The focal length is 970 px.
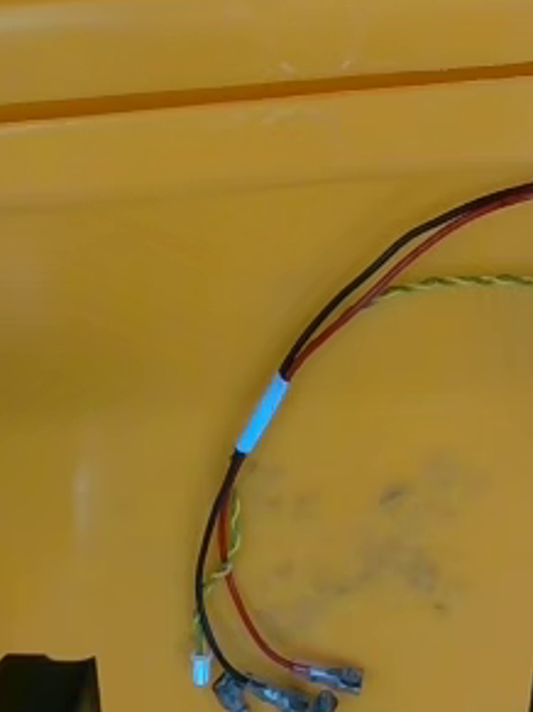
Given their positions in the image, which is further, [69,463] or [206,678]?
[206,678]

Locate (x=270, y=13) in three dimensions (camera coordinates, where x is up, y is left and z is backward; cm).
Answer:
(5.0, 0.0, -13.6)

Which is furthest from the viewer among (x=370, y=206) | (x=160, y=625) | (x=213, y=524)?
(x=160, y=625)

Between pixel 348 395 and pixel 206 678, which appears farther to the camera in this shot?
pixel 206 678

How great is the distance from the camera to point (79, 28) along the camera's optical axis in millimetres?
139

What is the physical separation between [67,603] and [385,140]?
0.623ft

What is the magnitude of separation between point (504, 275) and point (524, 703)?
0.144 meters

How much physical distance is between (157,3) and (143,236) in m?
0.092

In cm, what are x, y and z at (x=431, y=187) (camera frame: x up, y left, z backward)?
(3.8, -3.7, -21.5)

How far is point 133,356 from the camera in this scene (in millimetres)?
243

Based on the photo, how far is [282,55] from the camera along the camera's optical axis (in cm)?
13.9

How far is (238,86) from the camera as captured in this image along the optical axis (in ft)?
0.465

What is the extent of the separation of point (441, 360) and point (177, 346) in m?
0.065

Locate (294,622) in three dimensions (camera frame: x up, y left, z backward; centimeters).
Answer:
(-7.4, -0.8, -28.7)

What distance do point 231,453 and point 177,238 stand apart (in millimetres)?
62

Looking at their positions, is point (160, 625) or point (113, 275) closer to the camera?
point (113, 275)

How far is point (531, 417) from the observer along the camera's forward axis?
24.7cm

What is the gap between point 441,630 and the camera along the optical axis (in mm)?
286

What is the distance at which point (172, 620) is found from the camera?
28.8 cm

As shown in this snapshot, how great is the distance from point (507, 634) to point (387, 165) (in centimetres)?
18.5

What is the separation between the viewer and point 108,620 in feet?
0.949

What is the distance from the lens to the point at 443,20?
0.441 feet

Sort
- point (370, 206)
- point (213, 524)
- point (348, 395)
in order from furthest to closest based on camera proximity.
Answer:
point (213, 524), point (348, 395), point (370, 206)
